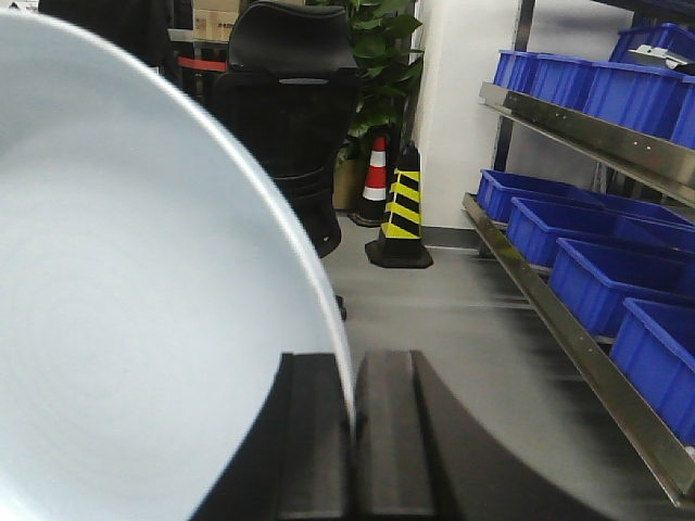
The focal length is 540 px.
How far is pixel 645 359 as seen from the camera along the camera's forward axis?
1227 mm

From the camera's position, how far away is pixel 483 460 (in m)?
0.075

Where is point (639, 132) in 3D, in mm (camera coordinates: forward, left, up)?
(1228, -665, 243)

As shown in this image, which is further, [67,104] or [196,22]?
[196,22]

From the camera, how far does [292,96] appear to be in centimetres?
166.4

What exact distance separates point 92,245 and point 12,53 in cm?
5.6

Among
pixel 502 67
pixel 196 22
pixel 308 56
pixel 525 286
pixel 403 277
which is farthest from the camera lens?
pixel 196 22

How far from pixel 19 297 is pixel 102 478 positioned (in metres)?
0.063

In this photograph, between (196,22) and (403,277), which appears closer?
(403,277)

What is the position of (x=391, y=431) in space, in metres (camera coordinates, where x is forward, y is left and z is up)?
(0.086, -0.007, -0.031)

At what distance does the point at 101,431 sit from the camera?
169mm

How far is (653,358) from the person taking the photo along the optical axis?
3.945 feet

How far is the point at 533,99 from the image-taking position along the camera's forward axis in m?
1.905

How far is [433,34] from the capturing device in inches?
104.29

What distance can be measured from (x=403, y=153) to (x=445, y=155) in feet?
0.917

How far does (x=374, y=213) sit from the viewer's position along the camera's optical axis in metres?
3.198

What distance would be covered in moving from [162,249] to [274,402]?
0.263 ft
